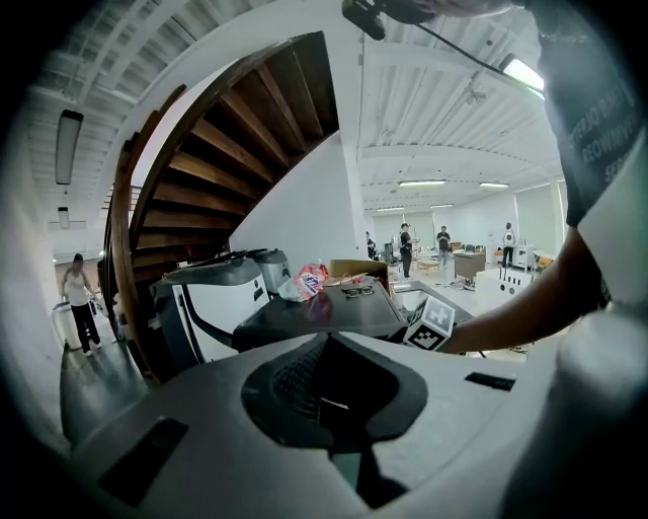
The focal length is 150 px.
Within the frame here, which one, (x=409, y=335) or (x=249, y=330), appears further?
(x=249, y=330)

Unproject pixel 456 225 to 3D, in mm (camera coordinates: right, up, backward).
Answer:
(4485, 1162, -4304)

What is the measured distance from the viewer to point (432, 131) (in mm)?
1592

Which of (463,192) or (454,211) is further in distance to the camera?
(454,211)

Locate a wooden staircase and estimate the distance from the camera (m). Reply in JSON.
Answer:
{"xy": [219, 141], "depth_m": 0.823}

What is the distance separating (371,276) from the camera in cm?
140.9

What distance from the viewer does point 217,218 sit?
5.287 feet

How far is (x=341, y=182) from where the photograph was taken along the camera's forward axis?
1735 mm

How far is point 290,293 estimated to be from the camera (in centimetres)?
72.6

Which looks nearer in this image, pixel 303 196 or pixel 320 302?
pixel 320 302

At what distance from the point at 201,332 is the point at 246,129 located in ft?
4.657

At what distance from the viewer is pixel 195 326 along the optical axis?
0.615m

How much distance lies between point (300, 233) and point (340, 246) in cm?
52.1

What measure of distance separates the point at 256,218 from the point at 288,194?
1.702 ft

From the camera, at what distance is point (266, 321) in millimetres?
543

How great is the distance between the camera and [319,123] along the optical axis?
1423 mm

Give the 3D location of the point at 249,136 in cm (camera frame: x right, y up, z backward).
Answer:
(-63.6, 102.2, -99.3)

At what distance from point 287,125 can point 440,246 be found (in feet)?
17.890
